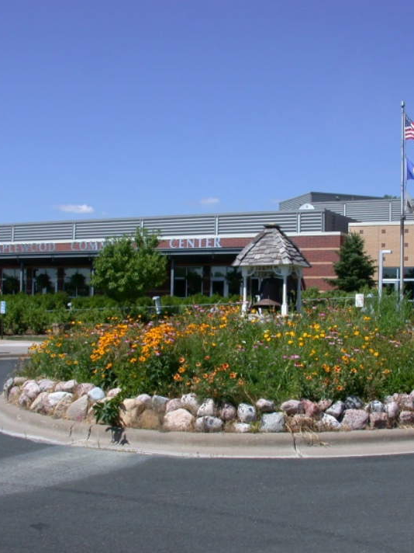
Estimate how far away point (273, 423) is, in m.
8.43
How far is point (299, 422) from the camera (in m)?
8.52
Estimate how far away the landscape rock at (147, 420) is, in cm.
857.8
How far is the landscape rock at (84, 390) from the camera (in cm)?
942.2
